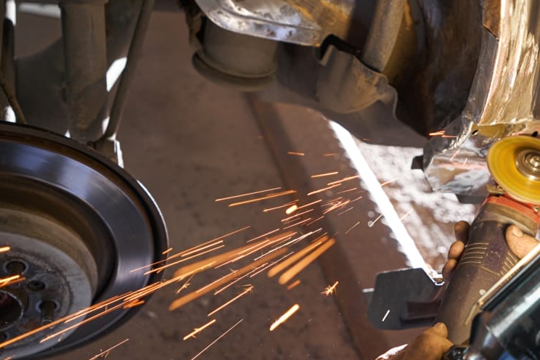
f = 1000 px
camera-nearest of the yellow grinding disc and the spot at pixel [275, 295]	The yellow grinding disc.
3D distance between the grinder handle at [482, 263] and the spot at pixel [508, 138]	0.17 meters.
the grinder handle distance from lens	1.29 meters.
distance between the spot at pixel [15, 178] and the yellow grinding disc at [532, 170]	0.66 meters.
